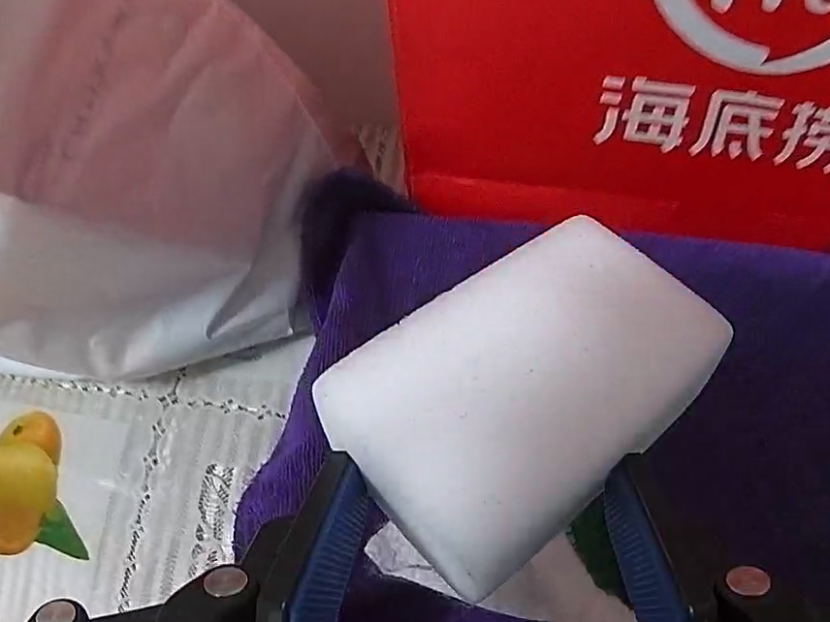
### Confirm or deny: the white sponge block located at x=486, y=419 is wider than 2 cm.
Yep.

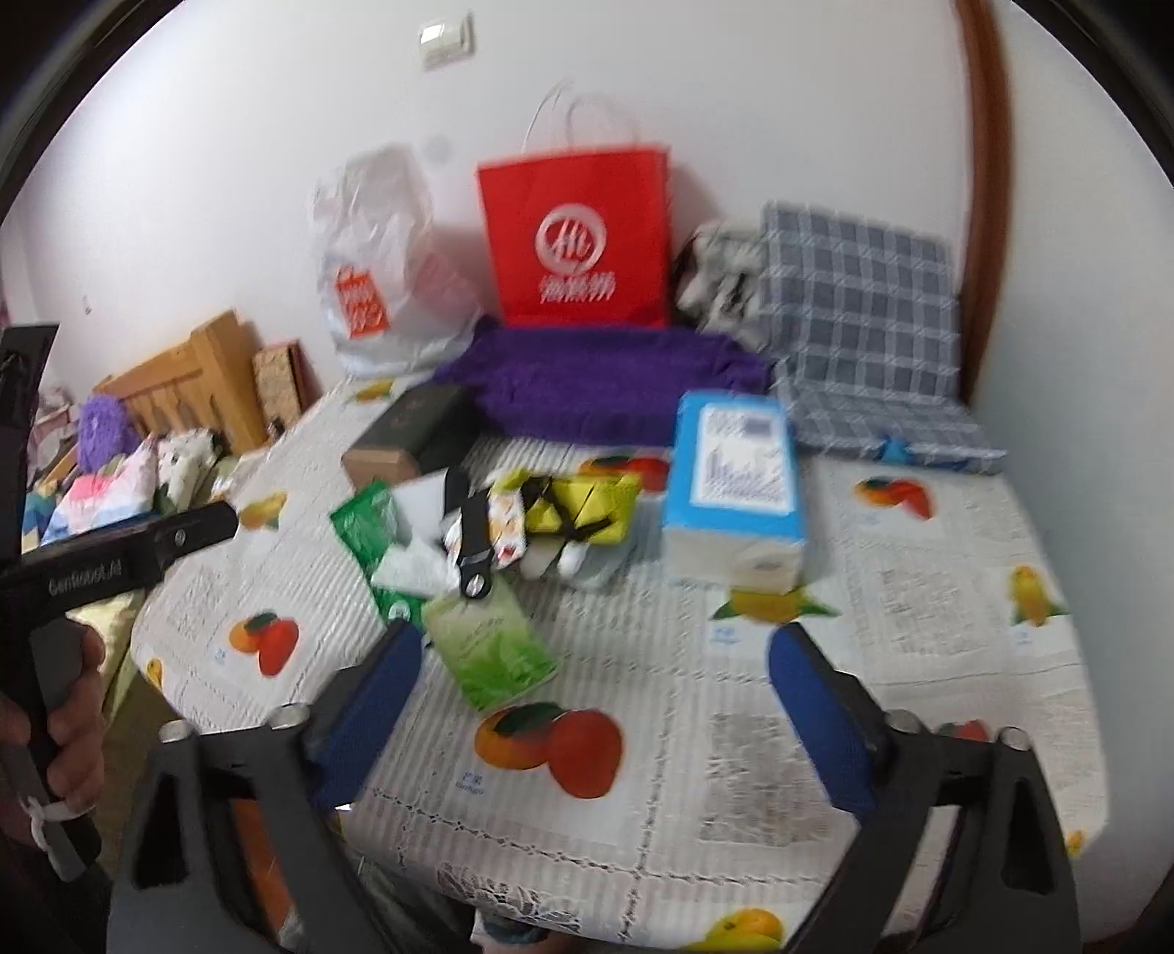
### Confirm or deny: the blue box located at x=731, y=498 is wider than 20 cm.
Nope.

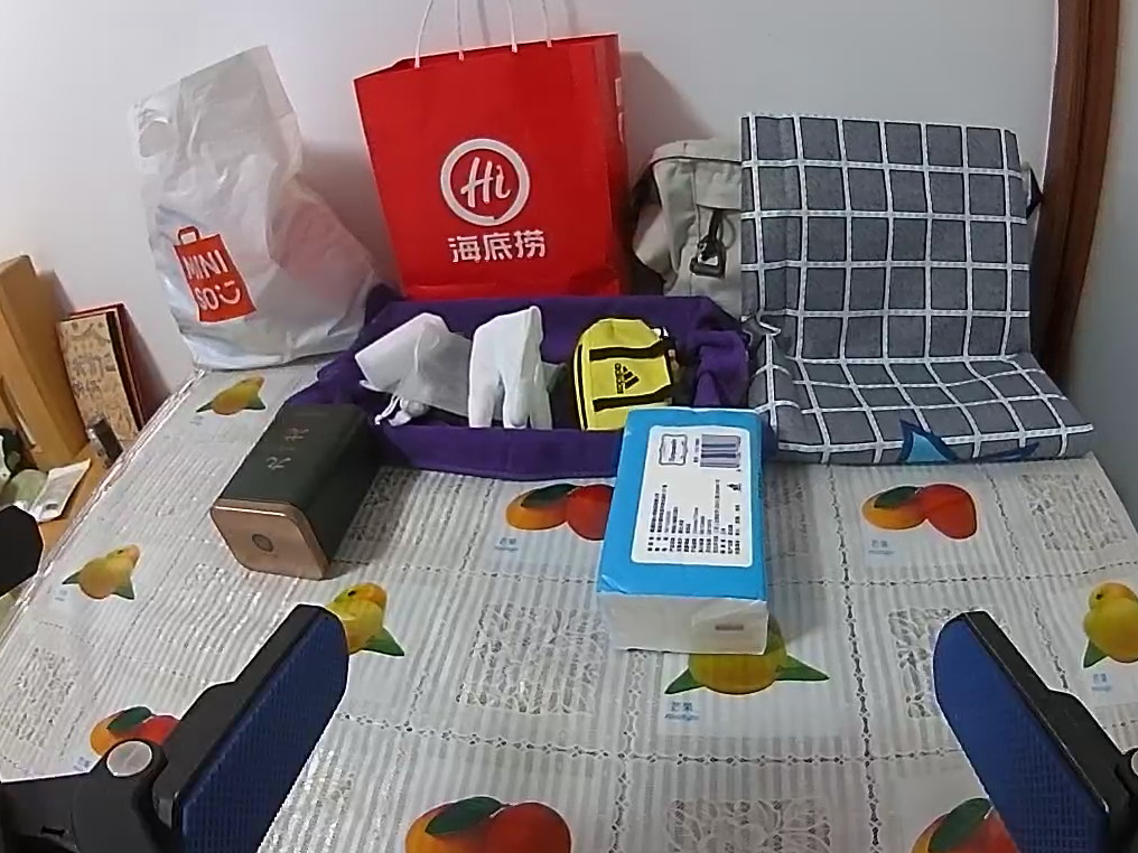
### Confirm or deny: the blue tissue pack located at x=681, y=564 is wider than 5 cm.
Yep.

